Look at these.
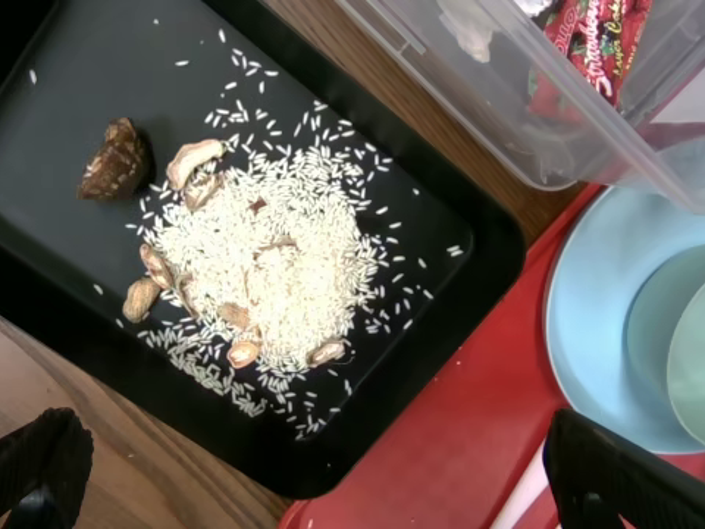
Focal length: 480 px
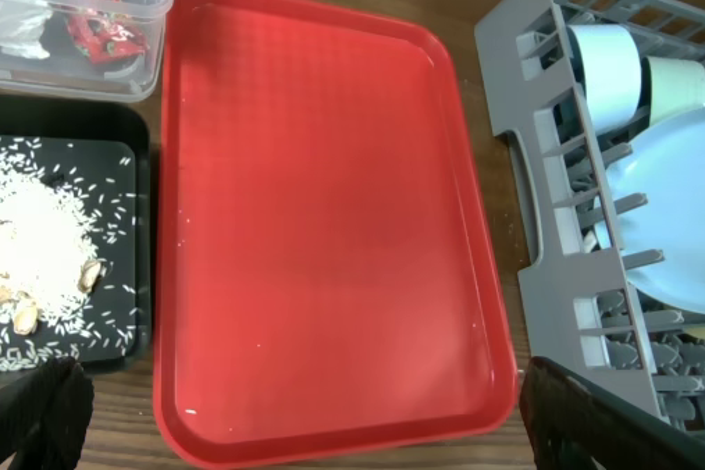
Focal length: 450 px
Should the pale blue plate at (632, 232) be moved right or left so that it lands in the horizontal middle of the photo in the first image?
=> Left
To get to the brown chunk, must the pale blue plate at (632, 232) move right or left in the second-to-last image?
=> Left
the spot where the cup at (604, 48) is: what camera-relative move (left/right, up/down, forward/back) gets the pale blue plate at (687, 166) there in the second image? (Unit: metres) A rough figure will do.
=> 0.09 metres left, 0.10 metres up, 0.02 metres back
